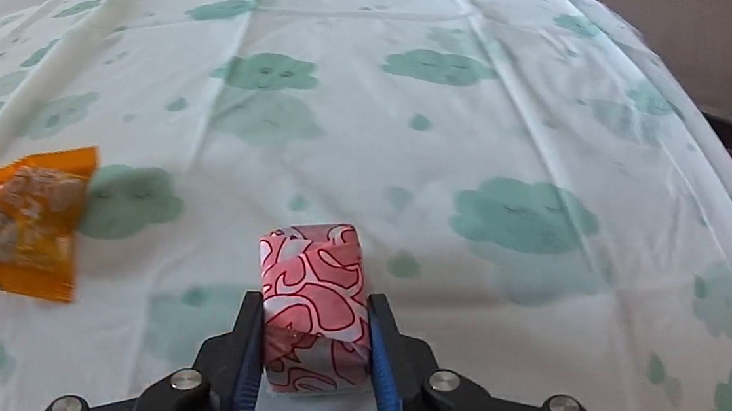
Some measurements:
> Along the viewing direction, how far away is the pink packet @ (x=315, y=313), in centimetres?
10.5
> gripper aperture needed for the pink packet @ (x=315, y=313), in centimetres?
2.8
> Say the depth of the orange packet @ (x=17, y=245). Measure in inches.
5.2
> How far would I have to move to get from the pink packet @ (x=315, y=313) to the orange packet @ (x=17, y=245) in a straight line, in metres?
0.125
